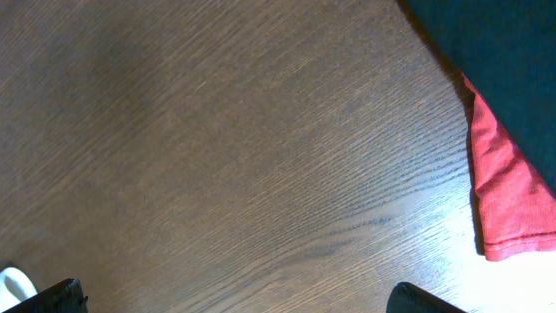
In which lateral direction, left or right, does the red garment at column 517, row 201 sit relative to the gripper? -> right
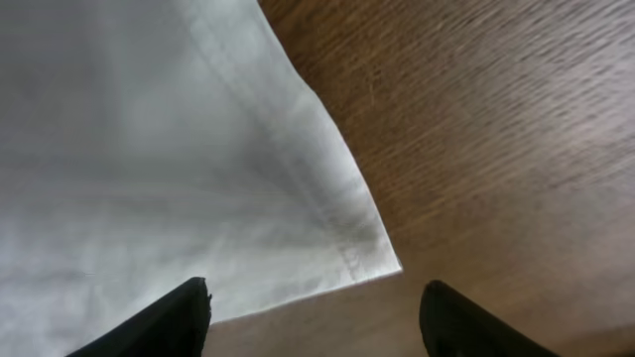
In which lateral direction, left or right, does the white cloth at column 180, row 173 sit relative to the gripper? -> left
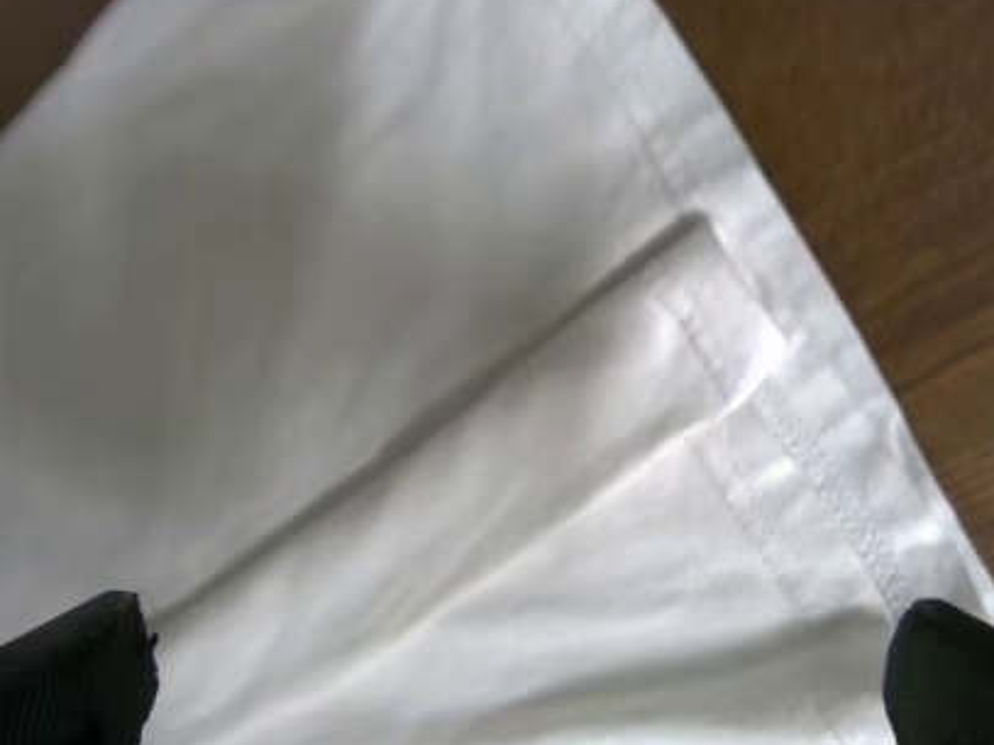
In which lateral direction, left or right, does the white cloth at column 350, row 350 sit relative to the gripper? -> left
